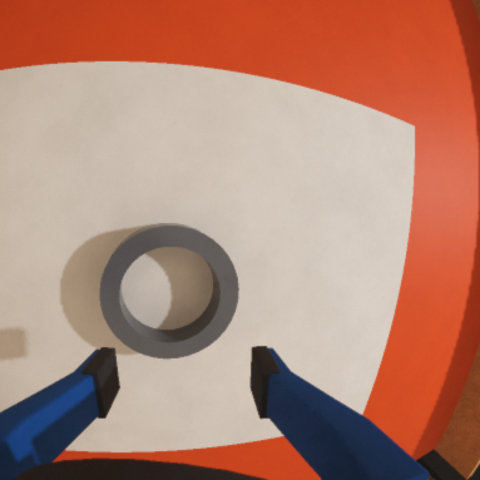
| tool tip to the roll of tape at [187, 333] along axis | 0.087 m |
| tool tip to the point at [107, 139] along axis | 0.075 m |
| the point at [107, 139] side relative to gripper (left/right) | left |
